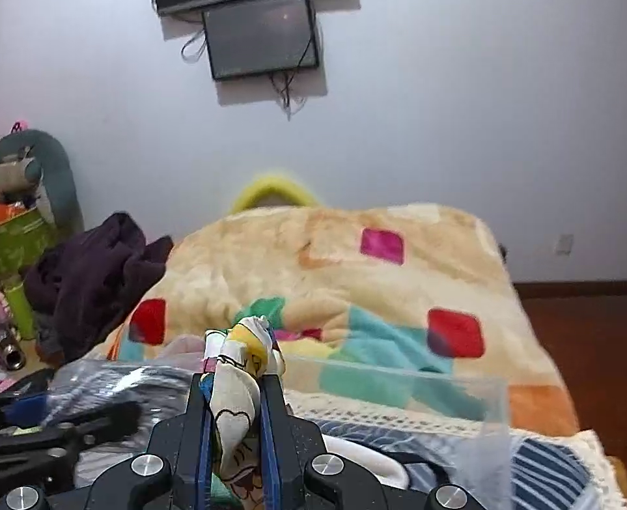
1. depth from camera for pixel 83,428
Its depth is about 14.0 cm.
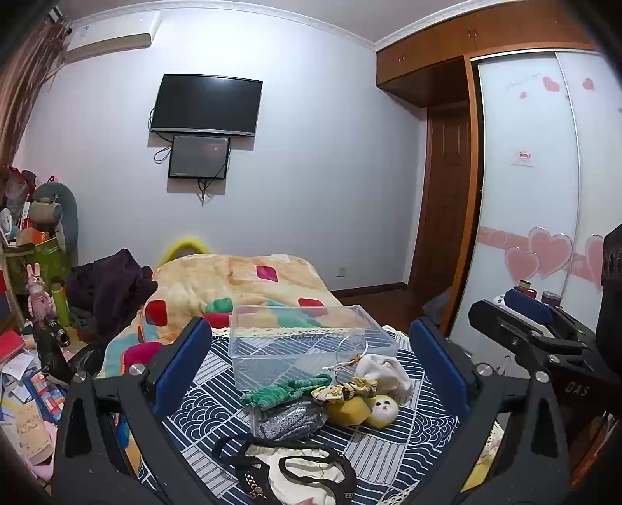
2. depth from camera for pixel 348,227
Its depth is about 201.8 cm.
